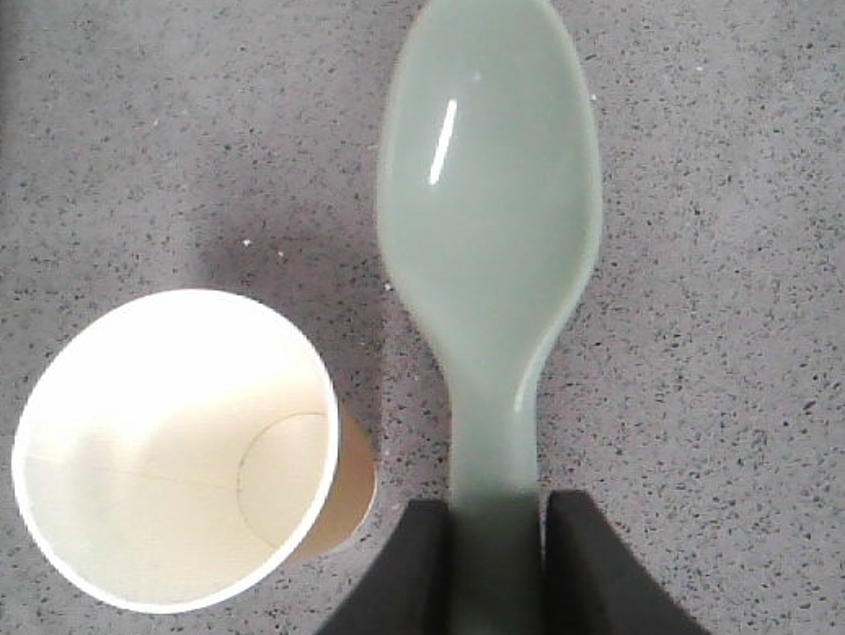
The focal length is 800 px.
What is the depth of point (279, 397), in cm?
32.8
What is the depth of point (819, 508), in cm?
33.0
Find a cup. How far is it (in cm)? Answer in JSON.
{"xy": [190, 459], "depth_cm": 30.5}
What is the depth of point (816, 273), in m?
0.358
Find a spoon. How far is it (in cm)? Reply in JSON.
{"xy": [490, 170], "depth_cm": 14.3}
